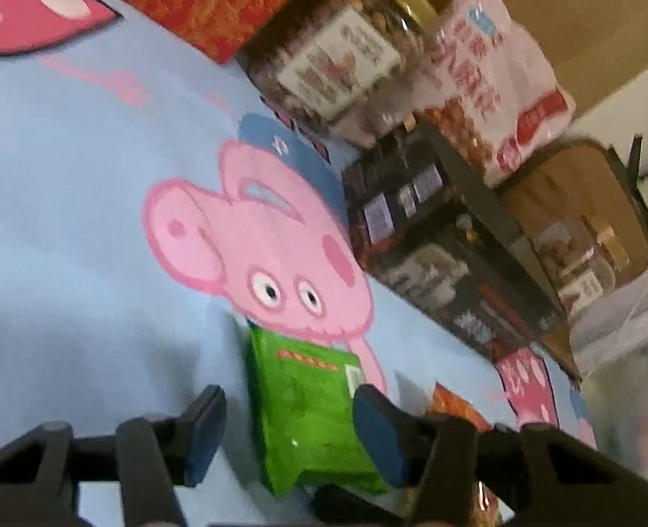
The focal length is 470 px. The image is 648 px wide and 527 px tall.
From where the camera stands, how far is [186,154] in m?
0.232

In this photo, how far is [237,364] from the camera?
0.587 ft

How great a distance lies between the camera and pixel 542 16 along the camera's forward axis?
422mm

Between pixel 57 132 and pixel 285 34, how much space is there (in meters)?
0.241

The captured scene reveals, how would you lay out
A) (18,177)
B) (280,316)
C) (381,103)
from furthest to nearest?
(381,103), (280,316), (18,177)

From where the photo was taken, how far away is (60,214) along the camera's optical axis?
0.151 meters

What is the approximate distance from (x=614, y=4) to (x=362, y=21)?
0.340 m

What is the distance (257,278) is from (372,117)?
278 millimetres

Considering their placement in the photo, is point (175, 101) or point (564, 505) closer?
point (564, 505)

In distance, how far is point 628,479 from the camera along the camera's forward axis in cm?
6.5

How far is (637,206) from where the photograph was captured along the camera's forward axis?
60.5cm

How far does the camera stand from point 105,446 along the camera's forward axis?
83 mm

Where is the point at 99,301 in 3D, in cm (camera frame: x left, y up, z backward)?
(7.7, -1.2, -14.7)

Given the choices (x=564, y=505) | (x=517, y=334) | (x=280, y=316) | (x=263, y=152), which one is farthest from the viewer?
(x=517, y=334)

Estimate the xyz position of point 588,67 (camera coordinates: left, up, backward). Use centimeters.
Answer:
(-32.5, 24.1, -46.4)

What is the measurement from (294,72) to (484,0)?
8.49 inches

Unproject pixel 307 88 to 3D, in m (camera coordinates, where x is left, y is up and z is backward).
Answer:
(0.013, 0.144, -0.364)

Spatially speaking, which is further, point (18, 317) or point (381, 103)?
point (381, 103)

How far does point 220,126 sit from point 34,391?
0.204m

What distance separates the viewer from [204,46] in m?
0.323

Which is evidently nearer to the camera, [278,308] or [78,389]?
[78,389]

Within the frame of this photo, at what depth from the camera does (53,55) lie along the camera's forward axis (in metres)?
0.191

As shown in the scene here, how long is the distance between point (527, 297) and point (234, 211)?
0.236 meters
